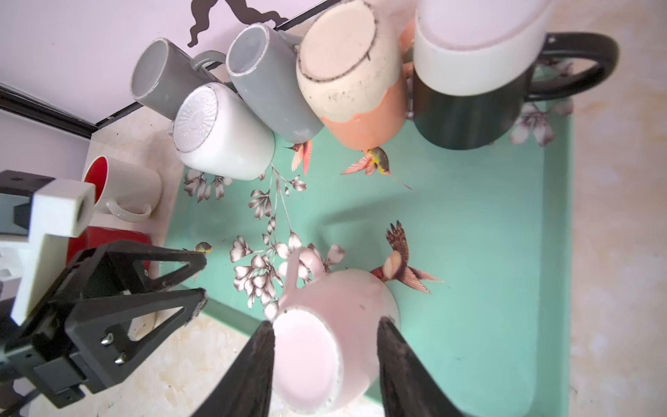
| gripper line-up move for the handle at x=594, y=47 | Right 6.1 in and up 4.0 in. |
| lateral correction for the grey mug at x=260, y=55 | Left 2.3 in. |
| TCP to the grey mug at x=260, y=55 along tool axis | 6.9 in. |
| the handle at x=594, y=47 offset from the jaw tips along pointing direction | 3.8 in. |
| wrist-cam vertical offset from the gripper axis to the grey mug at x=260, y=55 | Up 4.0 in. |
